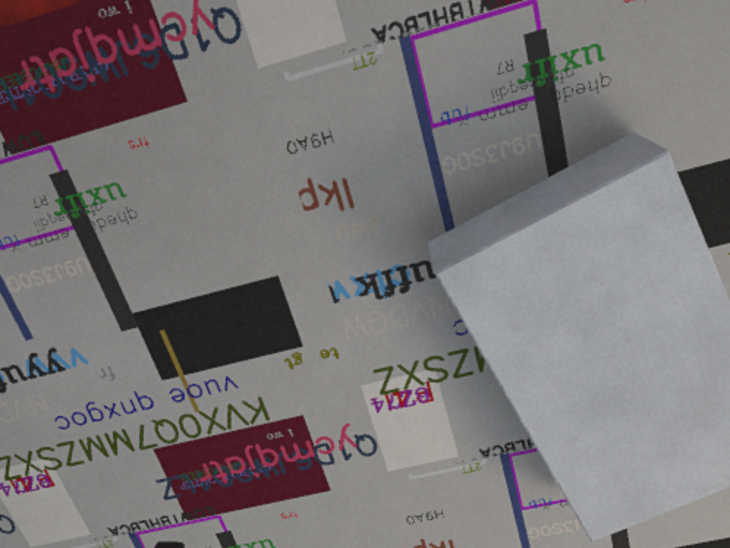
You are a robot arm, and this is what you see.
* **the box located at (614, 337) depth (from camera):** 235 millimeters
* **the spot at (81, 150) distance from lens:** 245 millimeters
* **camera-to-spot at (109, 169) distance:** 248 millimeters
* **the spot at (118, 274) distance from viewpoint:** 263 millimeters
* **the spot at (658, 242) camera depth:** 223 millimeters
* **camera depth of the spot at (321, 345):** 273 millimeters
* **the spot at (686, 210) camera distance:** 219 millimeters
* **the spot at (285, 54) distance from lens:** 233 millimeters
